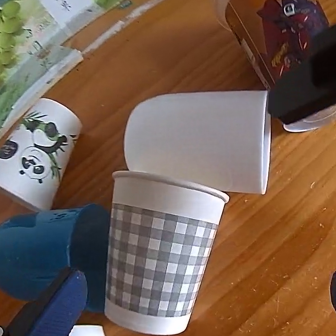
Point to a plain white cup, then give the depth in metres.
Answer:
(200, 140), 0.165 metres

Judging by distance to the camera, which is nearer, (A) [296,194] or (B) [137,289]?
(B) [137,289]

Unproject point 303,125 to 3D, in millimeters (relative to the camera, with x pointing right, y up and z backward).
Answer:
(93, 30, -188)

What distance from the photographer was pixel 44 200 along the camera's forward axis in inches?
8.51

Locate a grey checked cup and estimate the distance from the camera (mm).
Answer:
(159, 262), 142 mm

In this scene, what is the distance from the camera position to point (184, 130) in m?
0.170

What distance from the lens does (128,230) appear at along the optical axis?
14.8 centimetres

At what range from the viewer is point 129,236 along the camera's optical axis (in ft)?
0.483

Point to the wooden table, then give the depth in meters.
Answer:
[301, 296], 0.160 meters

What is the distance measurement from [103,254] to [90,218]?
0.95 inches

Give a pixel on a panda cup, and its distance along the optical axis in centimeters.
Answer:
(34,162), 21.0 centimeters

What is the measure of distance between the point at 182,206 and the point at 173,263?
0.030 m

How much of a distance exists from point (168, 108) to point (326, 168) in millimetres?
115

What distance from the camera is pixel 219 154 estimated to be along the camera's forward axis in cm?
16.0

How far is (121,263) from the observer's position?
14.8 cm

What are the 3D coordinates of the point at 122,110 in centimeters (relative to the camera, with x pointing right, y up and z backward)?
(-4.2, 5.2, -26.4)

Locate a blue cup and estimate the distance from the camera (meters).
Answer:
(42, 248), 0.167 meters

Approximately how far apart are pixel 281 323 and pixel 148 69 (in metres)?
0.241

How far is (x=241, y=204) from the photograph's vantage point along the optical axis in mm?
196

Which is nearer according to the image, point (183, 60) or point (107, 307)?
point (107, 307)

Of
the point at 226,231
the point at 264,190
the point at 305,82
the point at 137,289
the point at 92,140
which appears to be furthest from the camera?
the point at 92,140

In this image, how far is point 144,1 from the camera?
0.324 m
